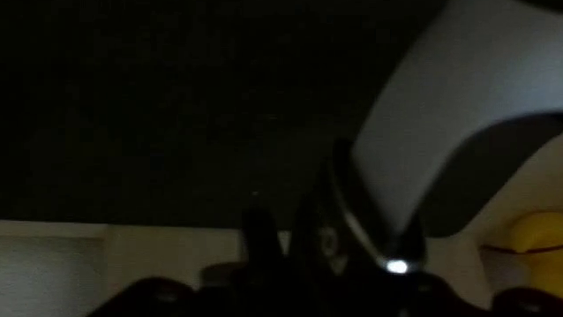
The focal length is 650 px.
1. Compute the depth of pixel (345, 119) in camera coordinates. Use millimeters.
The camera is 421 mm from pixel (345, 119).
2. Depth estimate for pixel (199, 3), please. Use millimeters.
That's 336 mm.
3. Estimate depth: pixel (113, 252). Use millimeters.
Maybe 497 mm.
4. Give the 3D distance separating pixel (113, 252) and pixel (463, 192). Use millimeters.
Just about 264 mm.
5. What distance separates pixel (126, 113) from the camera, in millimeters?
395 mm.
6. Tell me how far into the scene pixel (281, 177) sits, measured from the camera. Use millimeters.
About 466 mm from the camera.
